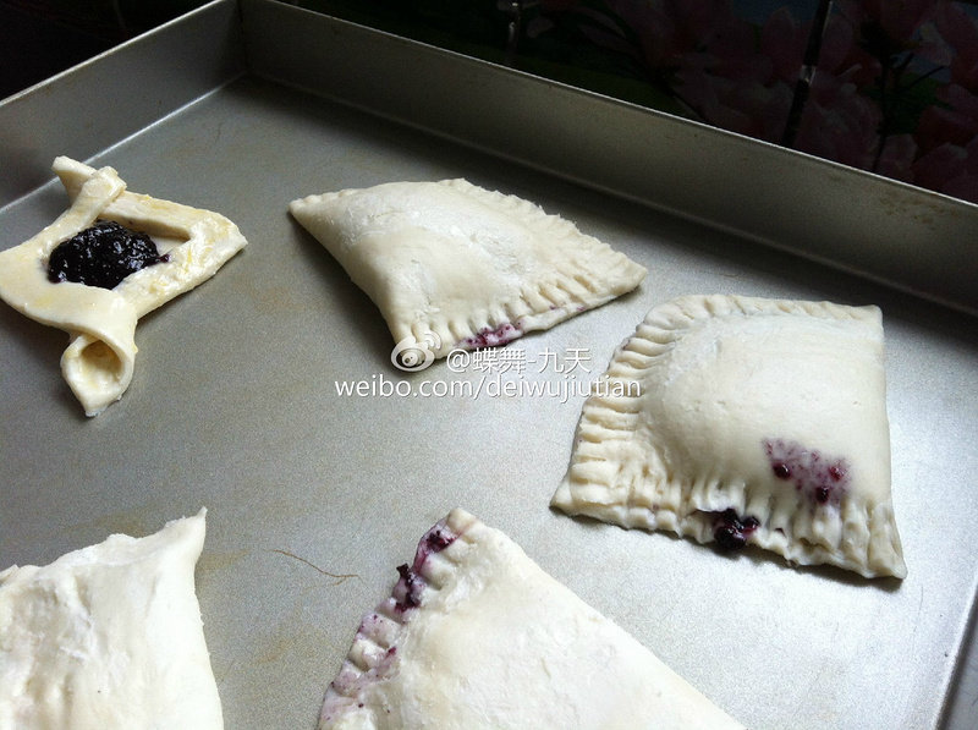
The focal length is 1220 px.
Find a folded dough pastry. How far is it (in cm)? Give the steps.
Position in the image: (462, 261)
Edges: (296, 219), (633, 287)
Size in pixels = sqrt((633 - 296)**2 + (287 - 219)**2) = 344 px
True size ~ 10.3 cm
Distance from the camera = focal length * true size / size in pixels = 1220 * 10.3 / 344 = 36.5 cm
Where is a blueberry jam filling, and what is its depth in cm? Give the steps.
Position in the image: (103, 256)
Edges: (48, 264), (166, 254)
Size in pixels = sqrt((166 - 48)**2 + (264 - 254)**2) = 118 px
True size ~ 3.6 cm
Distance from the camera = focal length * true size / size in pixels = 1220 * 3.6 / 118 = 37.2 cm
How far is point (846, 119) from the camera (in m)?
0.393
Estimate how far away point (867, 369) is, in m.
0.329
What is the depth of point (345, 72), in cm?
44.3
